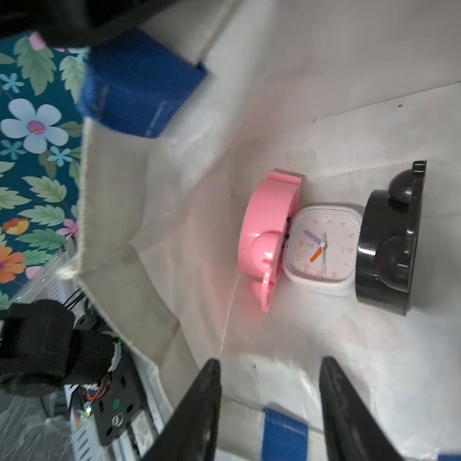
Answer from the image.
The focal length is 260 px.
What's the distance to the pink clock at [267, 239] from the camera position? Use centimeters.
I'd say 24.1 cm.
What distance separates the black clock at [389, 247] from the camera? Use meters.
Approximately 0.193 m.
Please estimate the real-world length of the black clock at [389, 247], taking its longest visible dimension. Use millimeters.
About 102 mm, I think.
